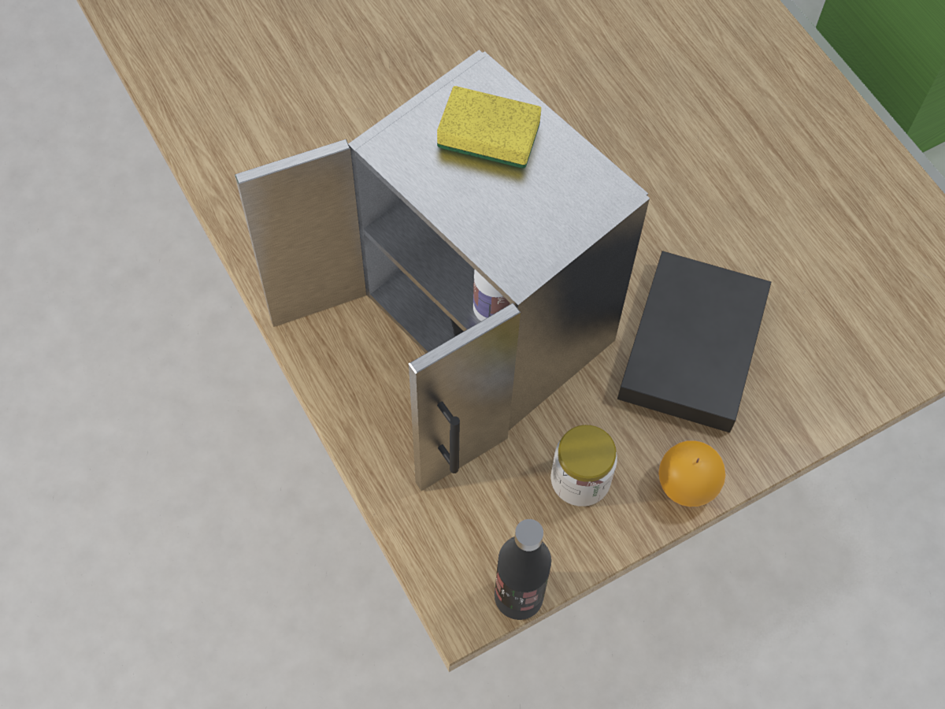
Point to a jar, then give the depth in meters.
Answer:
(583, 465), 1.606 meters

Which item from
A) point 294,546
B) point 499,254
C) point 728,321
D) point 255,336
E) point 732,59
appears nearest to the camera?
point 499,254

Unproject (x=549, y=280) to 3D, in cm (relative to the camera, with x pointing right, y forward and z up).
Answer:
(8.2, 143.6, 8.0)

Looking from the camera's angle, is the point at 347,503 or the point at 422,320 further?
the point at 347,503

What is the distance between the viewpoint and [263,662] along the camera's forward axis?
2521 millimetres

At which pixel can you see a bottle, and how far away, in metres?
[522,572], 1.477 metres

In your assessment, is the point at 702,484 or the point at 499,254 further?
the point at 702,484

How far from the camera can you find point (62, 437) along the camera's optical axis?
271.9 cm

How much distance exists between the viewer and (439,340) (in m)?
1.772

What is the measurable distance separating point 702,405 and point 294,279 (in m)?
0.543

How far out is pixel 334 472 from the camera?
2.695 metres

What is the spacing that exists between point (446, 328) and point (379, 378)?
0.113 m

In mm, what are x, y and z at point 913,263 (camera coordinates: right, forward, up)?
(607, 1851, 125)

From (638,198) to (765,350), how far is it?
1.319ft

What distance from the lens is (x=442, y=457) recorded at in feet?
5.352

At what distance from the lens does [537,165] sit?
150.3cm

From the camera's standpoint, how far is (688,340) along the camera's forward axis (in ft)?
5.731

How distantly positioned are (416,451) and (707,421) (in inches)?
15.47

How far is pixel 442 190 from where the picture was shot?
148.5 centimetres
